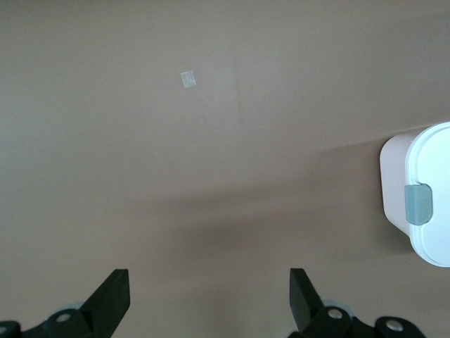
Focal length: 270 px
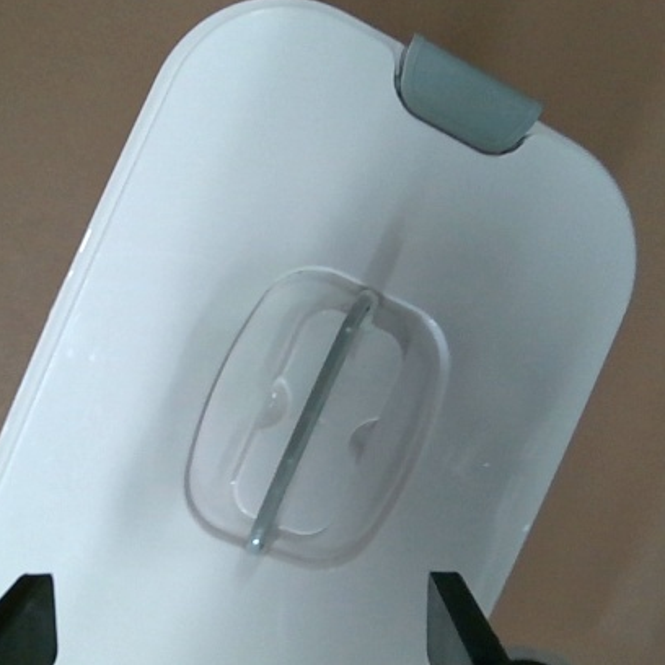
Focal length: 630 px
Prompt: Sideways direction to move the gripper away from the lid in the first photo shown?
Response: Left.

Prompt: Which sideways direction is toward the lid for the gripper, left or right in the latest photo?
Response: Left.

